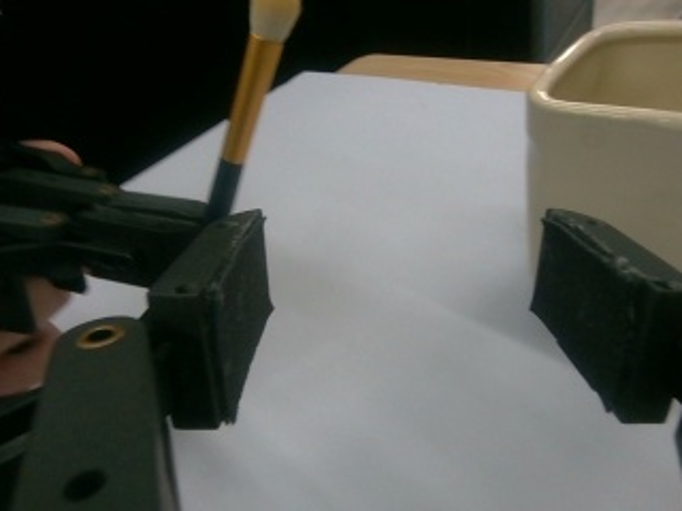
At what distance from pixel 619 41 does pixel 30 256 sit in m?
0.239

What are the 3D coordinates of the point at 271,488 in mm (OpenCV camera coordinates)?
(-30, 101, 202)

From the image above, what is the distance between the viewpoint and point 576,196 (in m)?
0.173

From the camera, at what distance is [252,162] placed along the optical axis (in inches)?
16.99

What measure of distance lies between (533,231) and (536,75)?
319mm

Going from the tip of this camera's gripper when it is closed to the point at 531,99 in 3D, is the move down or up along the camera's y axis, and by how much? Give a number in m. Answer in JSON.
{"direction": "up", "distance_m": 0.064}

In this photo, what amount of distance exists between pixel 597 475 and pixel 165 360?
6.64 inches

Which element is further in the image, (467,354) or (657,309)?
(467,354)

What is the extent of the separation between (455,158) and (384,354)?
18.0 centimetres

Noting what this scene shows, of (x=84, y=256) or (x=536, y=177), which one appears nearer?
(x=84, y=256)

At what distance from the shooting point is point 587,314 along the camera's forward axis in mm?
87

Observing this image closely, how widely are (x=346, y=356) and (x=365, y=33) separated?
1.357 m

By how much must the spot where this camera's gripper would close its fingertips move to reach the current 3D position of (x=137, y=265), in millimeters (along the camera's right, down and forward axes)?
(-80, -3, 40)

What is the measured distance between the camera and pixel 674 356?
0.244 ft

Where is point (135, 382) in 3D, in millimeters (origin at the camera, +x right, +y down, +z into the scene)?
(-27, 17, 63)

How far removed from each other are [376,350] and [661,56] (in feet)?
0.610

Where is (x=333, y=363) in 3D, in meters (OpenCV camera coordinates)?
(-0.003, 0.056, 0.241)

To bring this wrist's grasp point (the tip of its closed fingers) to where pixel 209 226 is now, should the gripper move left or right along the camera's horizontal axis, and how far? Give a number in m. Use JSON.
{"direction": "left", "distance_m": 0.043}

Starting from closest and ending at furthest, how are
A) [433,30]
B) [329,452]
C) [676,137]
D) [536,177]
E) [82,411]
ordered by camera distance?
[82,411] → [676,137] → [536,177] → [329,452] → [433,30]

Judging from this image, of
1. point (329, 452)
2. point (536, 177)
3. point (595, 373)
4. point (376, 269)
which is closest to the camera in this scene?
point (595, 373)

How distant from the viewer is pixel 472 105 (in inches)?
15.86

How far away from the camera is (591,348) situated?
0.282 feet

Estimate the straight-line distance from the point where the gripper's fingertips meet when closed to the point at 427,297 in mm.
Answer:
149

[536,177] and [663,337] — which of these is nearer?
[663,337]

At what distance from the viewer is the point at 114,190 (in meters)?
0.170

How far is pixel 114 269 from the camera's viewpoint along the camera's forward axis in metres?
0.153

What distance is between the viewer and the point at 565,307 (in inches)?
3.72
